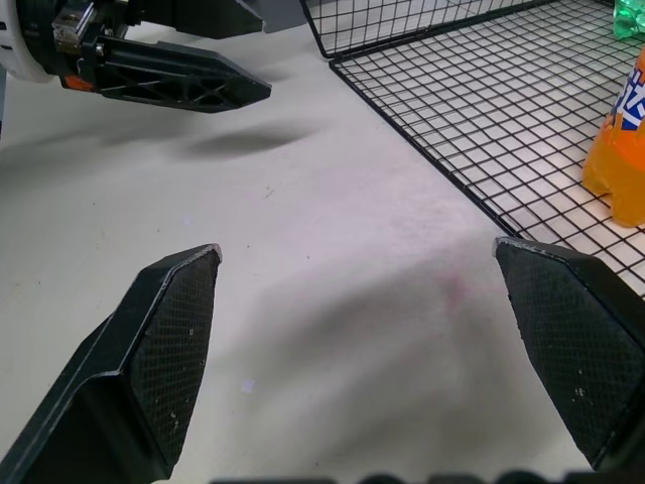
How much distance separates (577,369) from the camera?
72mm

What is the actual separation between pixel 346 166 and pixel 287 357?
116mm

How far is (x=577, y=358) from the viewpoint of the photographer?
0.07 m

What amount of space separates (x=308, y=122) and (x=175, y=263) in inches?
7.46

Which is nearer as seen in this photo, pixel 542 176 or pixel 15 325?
pixel 15 325

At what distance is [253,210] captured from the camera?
0.20 m

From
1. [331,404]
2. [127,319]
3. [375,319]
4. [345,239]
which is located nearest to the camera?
[127,319]

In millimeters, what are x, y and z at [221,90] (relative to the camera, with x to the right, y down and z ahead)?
(-47, -73, 191)

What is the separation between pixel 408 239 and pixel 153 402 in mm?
141

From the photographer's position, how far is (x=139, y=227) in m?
0.20

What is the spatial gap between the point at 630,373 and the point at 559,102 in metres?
0.25

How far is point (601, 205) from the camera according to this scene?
0.20 meters

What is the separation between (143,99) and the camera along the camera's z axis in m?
0.19

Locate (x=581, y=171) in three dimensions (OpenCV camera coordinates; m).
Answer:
(0.143, -0.038, 0.215)

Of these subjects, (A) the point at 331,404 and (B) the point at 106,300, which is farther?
(B) the point at 106,300

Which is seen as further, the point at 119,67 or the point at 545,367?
the point at 119,67

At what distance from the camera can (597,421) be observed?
6.6 cm

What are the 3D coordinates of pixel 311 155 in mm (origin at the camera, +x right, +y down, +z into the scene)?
(-4, -50, 230)

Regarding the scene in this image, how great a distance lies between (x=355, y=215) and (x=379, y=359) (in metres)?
0.08

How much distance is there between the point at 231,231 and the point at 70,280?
0.248 feet

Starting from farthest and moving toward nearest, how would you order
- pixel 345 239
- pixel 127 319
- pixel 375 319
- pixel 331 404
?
pixel 345 239 > pixel 375 319 > pixel 331 404 > pixel 127 319

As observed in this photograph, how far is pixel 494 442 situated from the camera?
0.12 m

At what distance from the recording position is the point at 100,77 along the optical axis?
180mm
